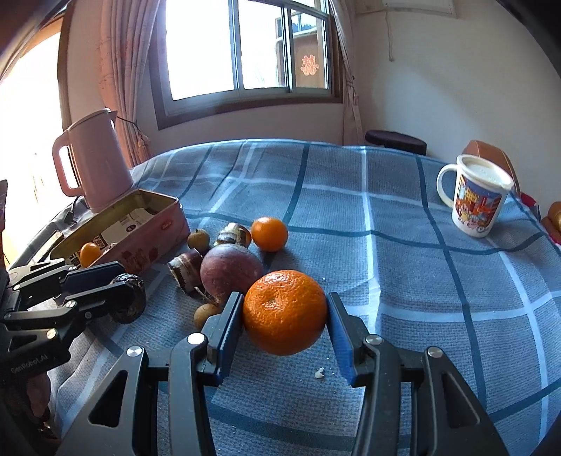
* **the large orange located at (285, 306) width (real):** 4.2 centimeters
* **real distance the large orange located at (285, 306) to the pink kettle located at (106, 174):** 49.6 centimeters
